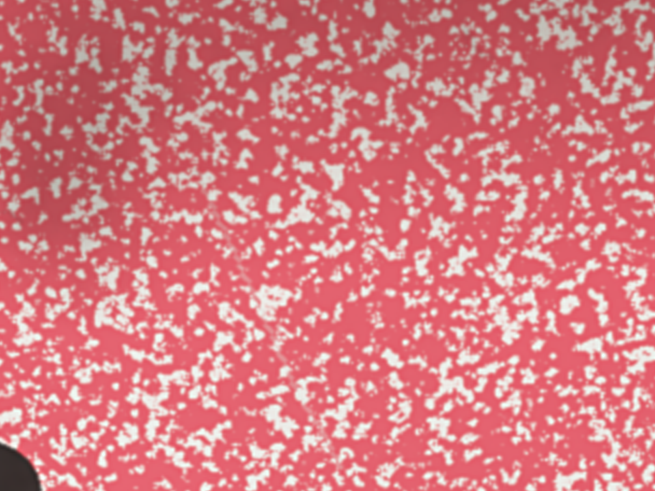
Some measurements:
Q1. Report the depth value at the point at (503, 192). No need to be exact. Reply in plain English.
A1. The depth is 14 cm.

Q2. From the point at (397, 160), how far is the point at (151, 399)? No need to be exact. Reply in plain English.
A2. I get 5 cm.

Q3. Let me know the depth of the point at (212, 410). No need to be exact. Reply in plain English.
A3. Its depth is about 15 cm.

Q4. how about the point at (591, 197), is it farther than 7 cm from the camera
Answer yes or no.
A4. yes

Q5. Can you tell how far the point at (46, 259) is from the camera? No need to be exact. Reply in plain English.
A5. It's 14 cm away.

